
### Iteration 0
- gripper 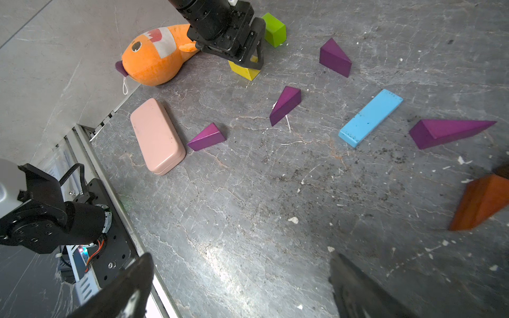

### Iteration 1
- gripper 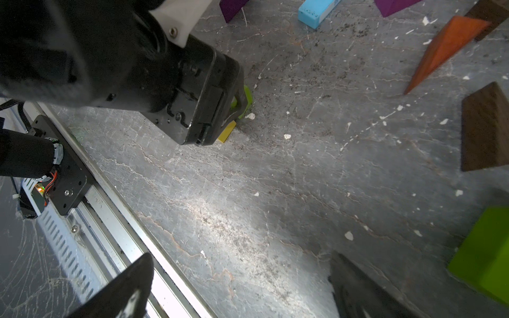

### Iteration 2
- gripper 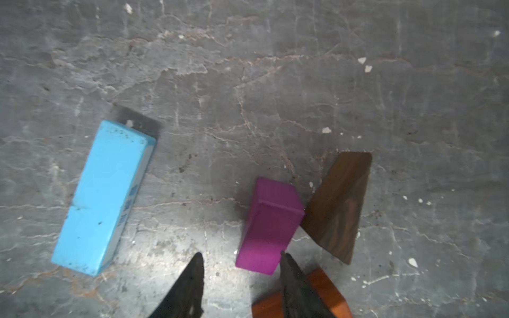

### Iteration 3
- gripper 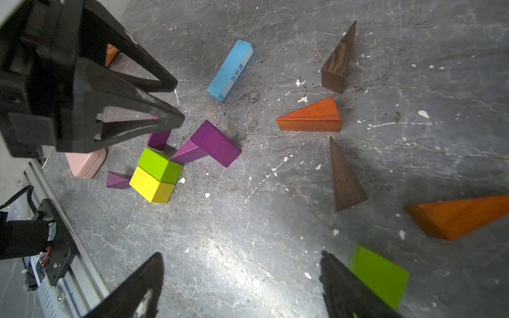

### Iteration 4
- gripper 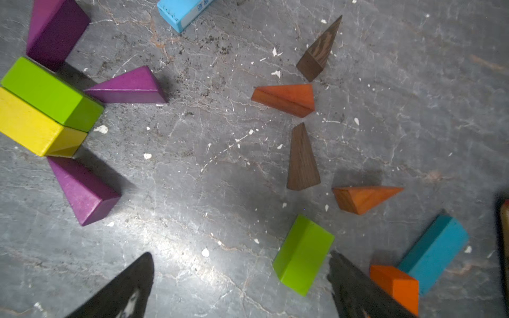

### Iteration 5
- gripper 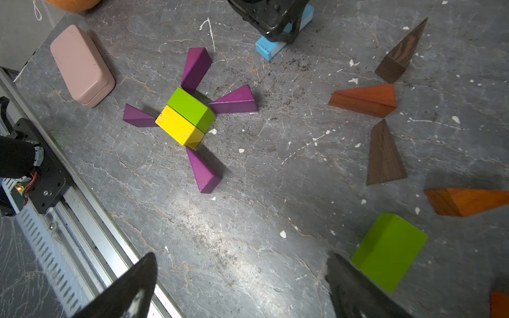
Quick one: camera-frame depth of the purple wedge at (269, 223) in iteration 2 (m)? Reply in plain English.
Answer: The purple wedge at (269, 223) in iteration 2 lies at roughly 0.105 m from the camera.
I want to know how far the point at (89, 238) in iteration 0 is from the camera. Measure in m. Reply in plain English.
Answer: The point at (89, 238) in iteration 0 appears at a camera distance of 0.290 m.
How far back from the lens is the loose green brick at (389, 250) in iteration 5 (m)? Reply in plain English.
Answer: Seen from the camera, the loose green brick at (389, 250) in iteration 5 lies at a depth of 0.164 m.
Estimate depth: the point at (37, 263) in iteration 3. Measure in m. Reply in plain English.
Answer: Along the camera's viewing axis, the point at (37, 263) in iteration 3 is 0.349 m out.
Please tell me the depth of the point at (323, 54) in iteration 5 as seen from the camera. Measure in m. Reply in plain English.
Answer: Relative to the camera, the point at (323, 54) in iteration 5 sits at a depth of 0.246 m.
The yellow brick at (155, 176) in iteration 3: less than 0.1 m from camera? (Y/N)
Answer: N.
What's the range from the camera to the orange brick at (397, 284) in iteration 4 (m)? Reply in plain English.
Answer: Looking through the camera, the orange brick at (397, 284) in iteration 4 is about 0.179 m away.
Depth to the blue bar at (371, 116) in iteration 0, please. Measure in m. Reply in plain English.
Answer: The depth of the blue bar at (371, 116) in iteration 0 is 0.246 m.
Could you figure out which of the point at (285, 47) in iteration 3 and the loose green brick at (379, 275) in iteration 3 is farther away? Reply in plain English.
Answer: Comparing the loose green brick at (379, 275) in iteration 3 and the point at (285, 47) in iteration 3, the more distant object is the point at (285, 47) in iteration 3.
